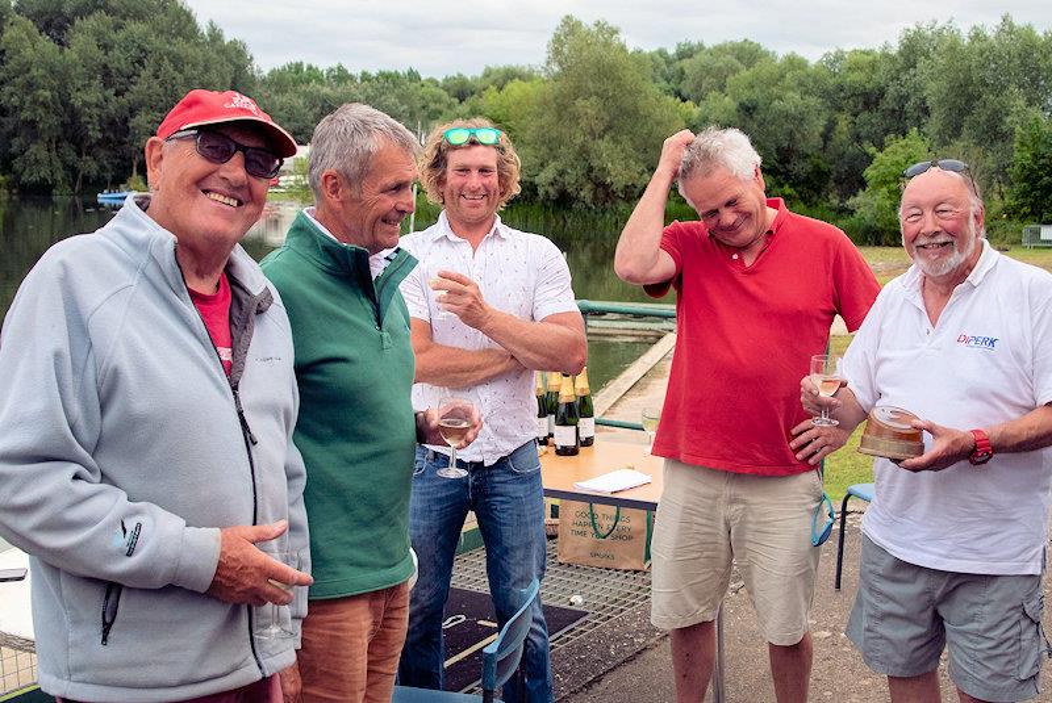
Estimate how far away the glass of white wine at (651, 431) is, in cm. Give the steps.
Opposite edges: (651, 407), (651, 451)
Physical size ≈ 18.3 cm
Size in the image = 451 - 407 = 44 px
Focal length ≈ 1120 px
Distance = focal length * physical size / size in the image = 1120 * 18.3 / 44 = 465.8 cm
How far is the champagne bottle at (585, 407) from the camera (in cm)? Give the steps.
Opposite edges: (582, 371), (588, 447)
Physical size ≈ 36.0 cm
Size in the image = sqrt((588 - 582)^2 + (447 - 371)^2) = 76 px
Distance = focal length * physical size / size in the image = 1120 * 36.0 / 76 = 530.5 cm
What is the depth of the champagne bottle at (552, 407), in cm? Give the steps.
Opposite edges: (551, 372), (548, 441)
Physical size ≈ 33.3 cm
Size in the image = sqrt((551 - 548)^2 + (441 - 372)^2) = 69 px
Distance = focal length * physical size / size in the image = 1120 * 33.3 / 69 = 540.5 cm
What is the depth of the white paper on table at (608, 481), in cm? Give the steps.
Opposite edges: (580, 489), (648, 474)
Physical size ≈ 28.9 cm
Size in the image = sqrt((648 - 580)^2 + (489 - 474)^2) = 70 px
Distance = focal length * physical size / size in the image = 1120 * 28.9 / 70 = 462.4 cm
